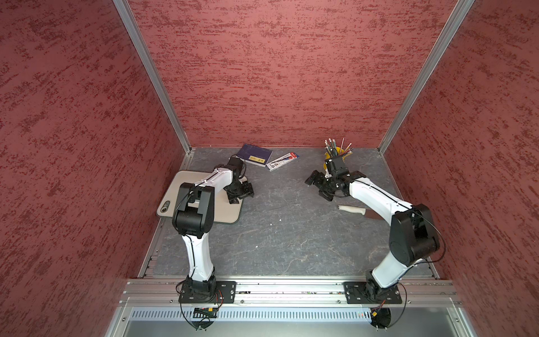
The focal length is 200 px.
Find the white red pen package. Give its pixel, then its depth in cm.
(287, 158), 116.2 cm
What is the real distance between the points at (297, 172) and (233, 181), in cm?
46.7
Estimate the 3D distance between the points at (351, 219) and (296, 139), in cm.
54.7
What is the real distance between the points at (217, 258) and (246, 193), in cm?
28.8
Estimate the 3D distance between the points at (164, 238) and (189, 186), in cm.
49.9
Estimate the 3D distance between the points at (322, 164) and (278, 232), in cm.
46.4
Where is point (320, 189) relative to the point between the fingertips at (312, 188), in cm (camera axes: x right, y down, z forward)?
1.3, -0.5, -10.2
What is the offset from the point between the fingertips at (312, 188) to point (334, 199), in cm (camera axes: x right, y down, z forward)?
12.5, 6.5, 9.0
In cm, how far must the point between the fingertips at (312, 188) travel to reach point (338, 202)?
18.8
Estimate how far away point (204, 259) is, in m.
0.616
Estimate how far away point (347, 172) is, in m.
0.726
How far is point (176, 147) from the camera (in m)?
1.150
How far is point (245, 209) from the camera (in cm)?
97.0
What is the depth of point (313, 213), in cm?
96.8
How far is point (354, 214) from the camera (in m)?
0.965
